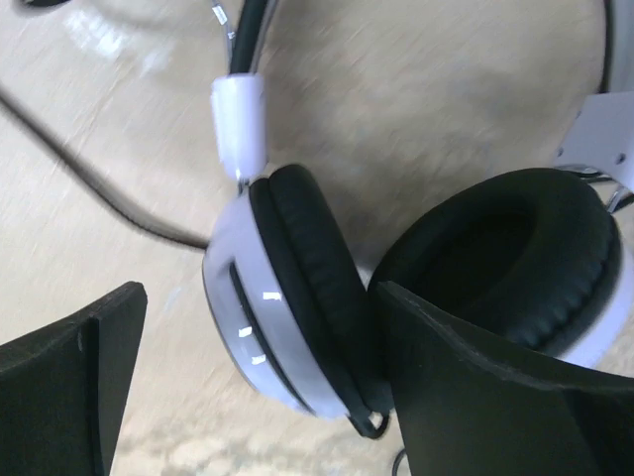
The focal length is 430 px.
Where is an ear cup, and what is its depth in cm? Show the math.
Location: (531, 210)
Edge pixels: (430, 211), (613, 287)
Apparent size = sqrt((613 - 430)**2 + (287 - 211)**2) = 198 px
Physical size ~ 6.6 cm
Distance = focal length * physical size / apparent size = 430 * 6.6 / 198 = 14.3 cm
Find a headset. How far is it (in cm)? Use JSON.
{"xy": [507, 240], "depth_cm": 14.8}
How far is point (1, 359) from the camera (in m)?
0.080
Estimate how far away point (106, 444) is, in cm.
11.3
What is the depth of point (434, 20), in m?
0.180
